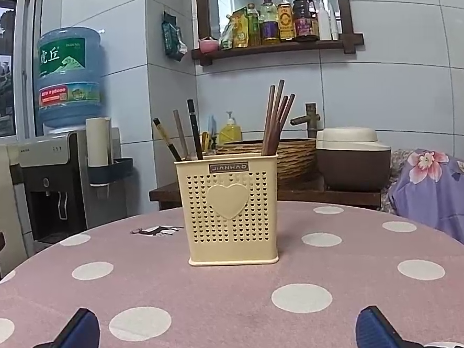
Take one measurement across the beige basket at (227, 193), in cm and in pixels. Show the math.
Physical span ~ 13.0 cm
Edges: (184, 211), (276, 208)
Apparent span = sqrt((276 - 184)**2 + (211 - 208)**2) = 92 px
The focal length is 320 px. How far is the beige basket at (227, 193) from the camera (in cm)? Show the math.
Distance from the camera = focal length * physical span / apparent span = 320 * 13.0 / 92 = 45.2 cm
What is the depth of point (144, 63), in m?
1.095
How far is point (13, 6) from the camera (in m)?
0.947
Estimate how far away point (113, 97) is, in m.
1.179
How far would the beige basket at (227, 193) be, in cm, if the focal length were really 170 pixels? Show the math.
Distance from the camera = focal length * physical span / apparent span = 170 * 13.0 / 92 = 24.0 cm
